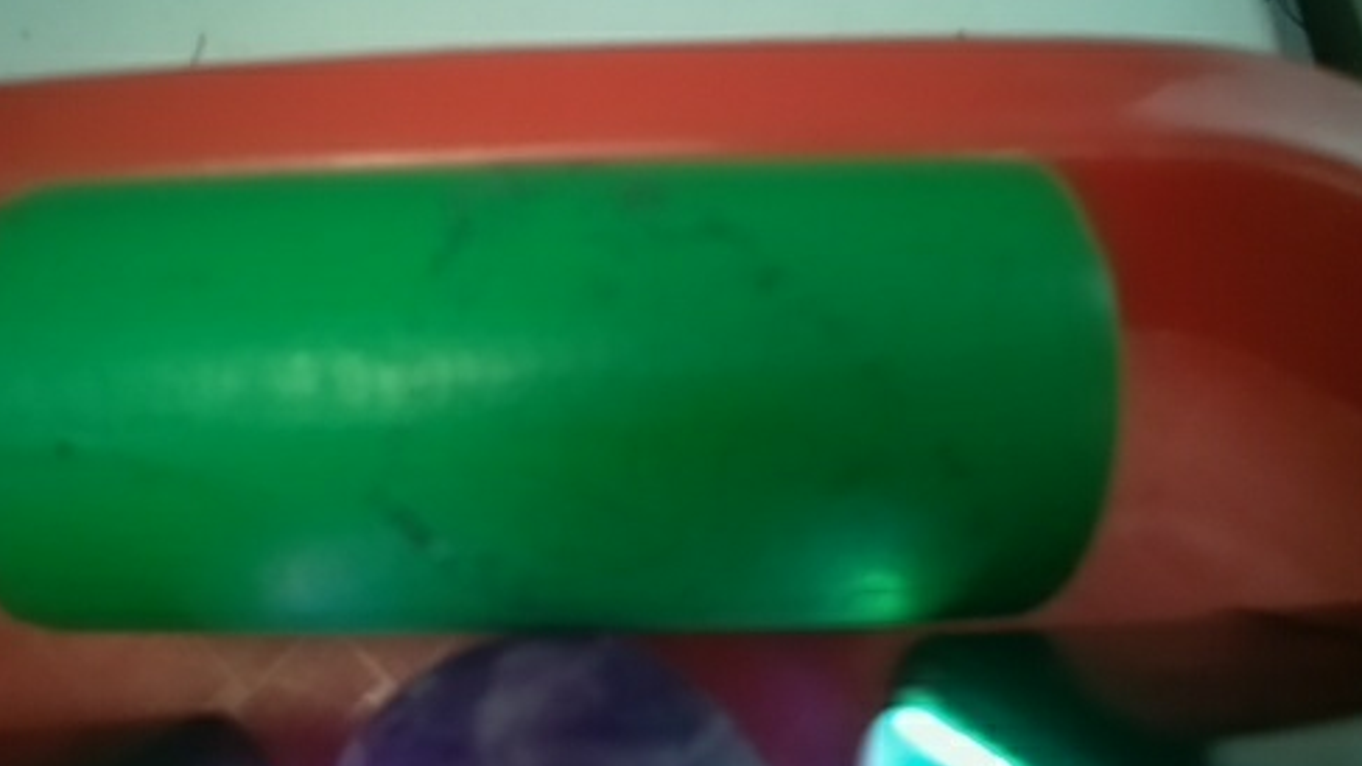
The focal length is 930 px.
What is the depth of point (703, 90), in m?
0.06
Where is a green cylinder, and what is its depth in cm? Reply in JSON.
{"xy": [728, 392], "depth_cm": 4.5}
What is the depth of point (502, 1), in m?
0.10
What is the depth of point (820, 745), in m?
0.07
